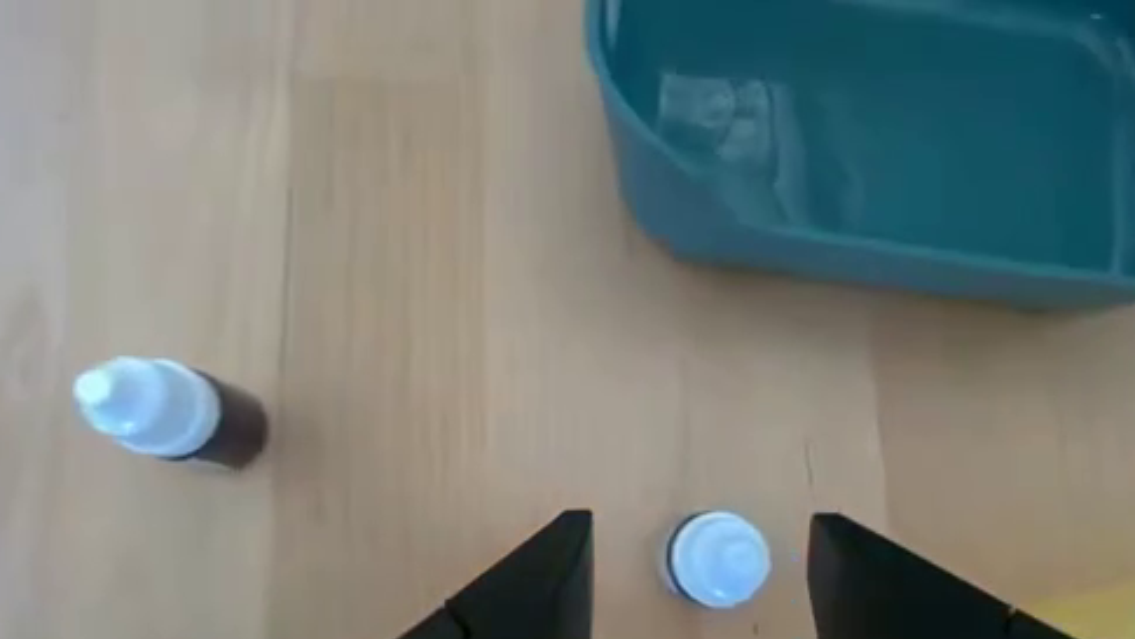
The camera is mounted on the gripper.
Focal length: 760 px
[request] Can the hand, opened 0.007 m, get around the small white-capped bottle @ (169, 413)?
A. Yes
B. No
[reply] B
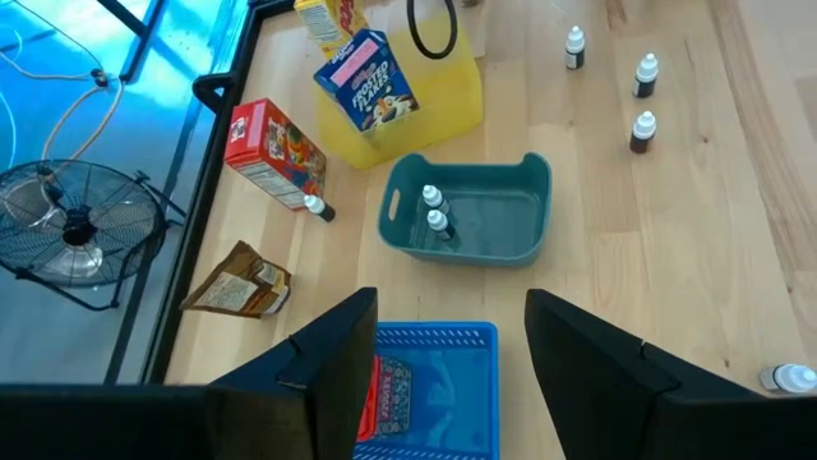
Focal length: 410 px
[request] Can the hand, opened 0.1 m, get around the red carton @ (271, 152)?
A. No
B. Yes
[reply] B
